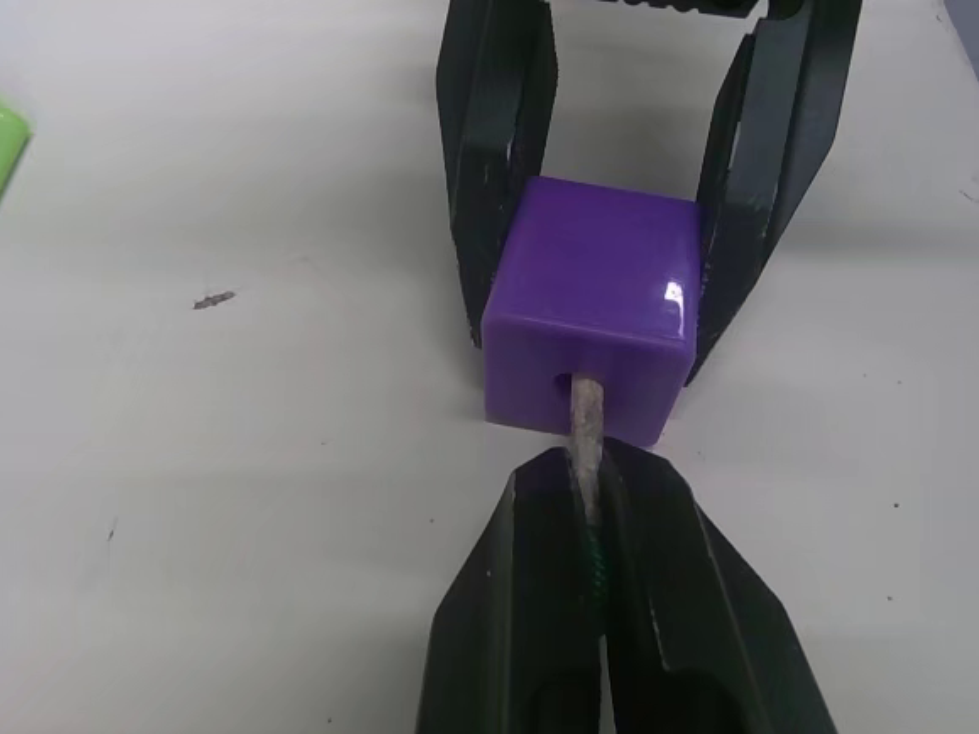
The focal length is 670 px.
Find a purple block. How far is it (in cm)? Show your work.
Location: (597, 286)
Endpoints: (491, 295), (695, 328)
Size in pixels = √((695 - 491)² + (328 - 295)²) = 207 px
Real size ≈ 2.8 cm
Depth = focal length · real size / size in pixels = 670 · 2.8 / 207 = 9.1 cm
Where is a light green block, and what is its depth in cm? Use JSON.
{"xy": [7, 134], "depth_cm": 14.2}
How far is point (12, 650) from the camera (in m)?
0.092
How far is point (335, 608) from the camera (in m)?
0.095
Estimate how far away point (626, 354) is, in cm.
8.9
